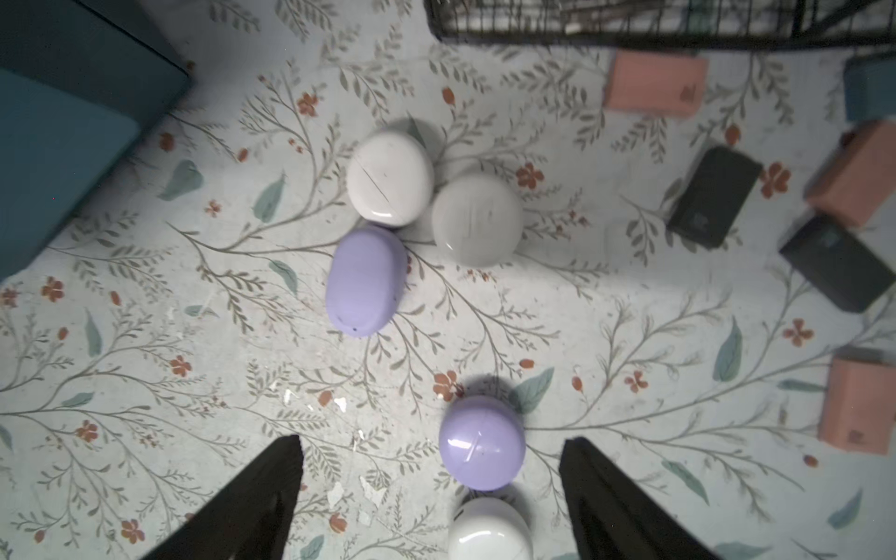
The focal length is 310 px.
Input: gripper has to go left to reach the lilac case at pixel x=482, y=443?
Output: no
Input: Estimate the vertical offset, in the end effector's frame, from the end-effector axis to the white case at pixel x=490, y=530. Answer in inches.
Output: Move 4.5 inches down.
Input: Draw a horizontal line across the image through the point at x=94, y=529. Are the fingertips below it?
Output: No.
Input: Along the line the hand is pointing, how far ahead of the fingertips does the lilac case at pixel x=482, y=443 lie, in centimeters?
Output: 5.3 centimeters from the fingertips.
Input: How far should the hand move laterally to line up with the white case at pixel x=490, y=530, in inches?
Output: Maybe 1.2 inches to the right.
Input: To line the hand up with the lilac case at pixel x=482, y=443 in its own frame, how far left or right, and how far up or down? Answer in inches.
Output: It's 1.0 inches to the right and 2.6 inches down in the gripper's frame.
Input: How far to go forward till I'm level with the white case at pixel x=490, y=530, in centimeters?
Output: It's 3.6 centimeters.
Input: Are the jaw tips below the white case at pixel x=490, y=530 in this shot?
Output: No.
